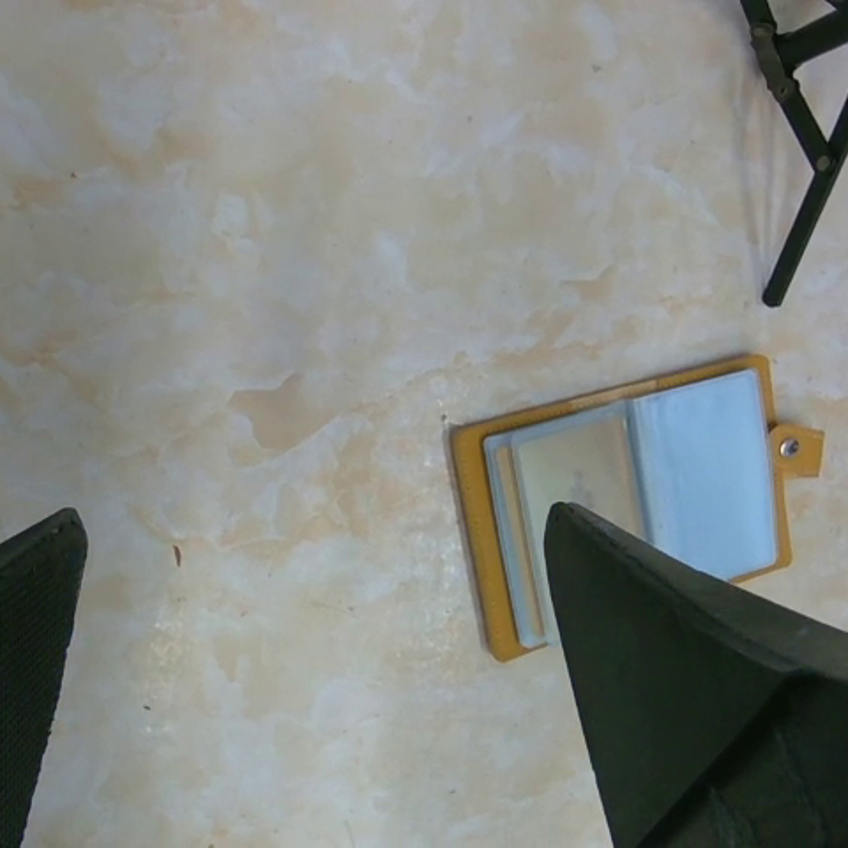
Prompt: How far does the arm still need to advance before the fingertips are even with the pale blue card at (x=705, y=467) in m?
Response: 0.125 metres

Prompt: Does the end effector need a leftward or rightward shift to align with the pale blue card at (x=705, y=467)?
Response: right

